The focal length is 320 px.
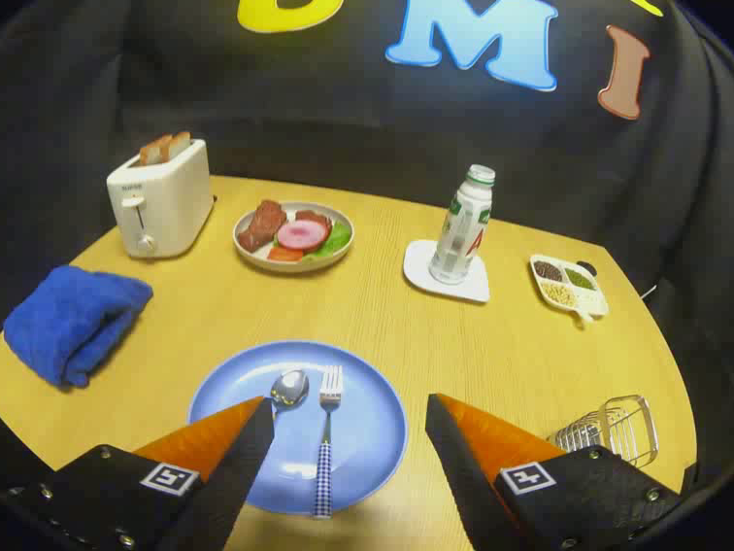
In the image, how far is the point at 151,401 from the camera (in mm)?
246

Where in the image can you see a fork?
(327, 435)

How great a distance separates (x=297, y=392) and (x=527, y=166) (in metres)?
0.67

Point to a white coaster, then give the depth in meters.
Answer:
[422,273], 0.478 meters

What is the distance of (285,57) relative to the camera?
0.50 m

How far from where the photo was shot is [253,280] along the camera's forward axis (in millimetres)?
422

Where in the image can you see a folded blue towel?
(72, 322)

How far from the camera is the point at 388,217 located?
62.2 cm

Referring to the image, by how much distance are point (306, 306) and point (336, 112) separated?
48.2cm

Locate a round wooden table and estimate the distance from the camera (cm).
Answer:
(505, 353), 37.2 cm

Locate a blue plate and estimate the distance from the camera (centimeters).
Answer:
[367,420], 27.3 centimeters

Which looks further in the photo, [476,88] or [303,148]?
[303,148]

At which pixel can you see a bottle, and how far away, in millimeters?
(462,226), 424 millimeters

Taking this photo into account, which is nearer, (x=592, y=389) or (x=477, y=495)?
(x=477, y=495)

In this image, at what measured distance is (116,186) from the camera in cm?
33.3

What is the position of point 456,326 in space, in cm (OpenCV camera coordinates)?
(11.8, 7.6, 40.2)

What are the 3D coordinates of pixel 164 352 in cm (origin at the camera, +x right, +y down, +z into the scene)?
(-22.9, 10.0, 30.0)

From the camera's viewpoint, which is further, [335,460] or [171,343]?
[171,343]

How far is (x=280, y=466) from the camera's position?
0.724ft

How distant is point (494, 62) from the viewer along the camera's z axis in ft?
1.49

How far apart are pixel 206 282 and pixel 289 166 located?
0.42 metres

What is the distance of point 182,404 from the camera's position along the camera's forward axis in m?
0.25

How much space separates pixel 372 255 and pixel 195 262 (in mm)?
278
